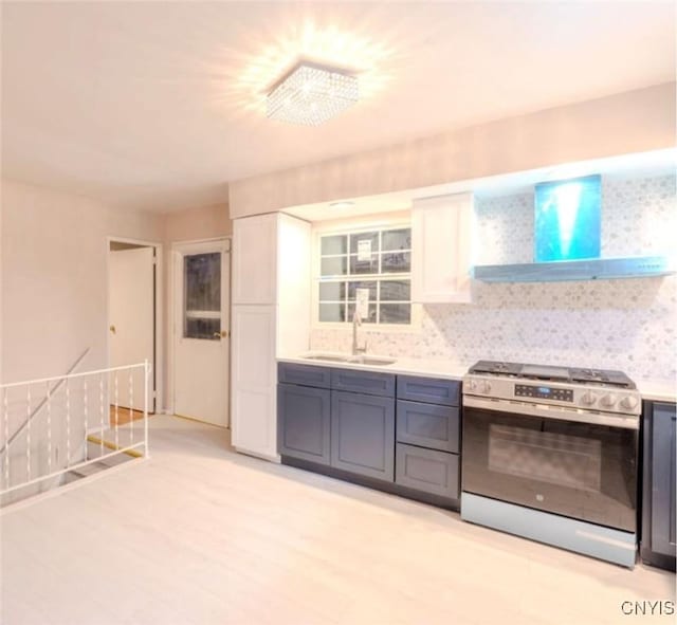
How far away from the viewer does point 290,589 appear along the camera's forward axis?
69.9 inches

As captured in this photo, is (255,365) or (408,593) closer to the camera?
(408,593)

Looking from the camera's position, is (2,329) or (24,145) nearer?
(24,145)

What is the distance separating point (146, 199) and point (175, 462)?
8.76ft

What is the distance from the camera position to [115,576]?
184 cm

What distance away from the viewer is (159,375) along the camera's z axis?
461 centimetres

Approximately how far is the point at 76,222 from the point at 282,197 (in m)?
2.33

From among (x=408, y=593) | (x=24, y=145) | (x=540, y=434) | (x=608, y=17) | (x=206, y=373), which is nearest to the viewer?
(x=608, y=17)

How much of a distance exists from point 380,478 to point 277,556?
0.94 metres

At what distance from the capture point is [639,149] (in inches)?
76.2

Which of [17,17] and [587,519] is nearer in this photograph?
[17,17]

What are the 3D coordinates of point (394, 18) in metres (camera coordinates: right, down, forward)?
(0.21, -1.13, 1.45)

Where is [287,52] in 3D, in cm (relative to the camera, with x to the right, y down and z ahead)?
(-22, -113, 164)

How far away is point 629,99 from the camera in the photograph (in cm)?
195

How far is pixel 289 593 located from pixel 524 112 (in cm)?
280

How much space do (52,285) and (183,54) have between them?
299 centimetres

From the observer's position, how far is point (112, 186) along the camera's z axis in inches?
139

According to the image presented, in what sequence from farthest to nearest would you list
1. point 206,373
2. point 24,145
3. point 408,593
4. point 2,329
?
point 206,373 > point 2,329 > point 24,145 > point 408,593

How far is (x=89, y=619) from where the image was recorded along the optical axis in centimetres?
160

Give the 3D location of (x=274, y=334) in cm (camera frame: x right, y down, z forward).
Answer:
(-54, 19, 319)

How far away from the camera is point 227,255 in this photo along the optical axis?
412 centimetres

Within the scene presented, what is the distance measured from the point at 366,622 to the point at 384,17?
2.44m

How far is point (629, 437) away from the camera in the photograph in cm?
197
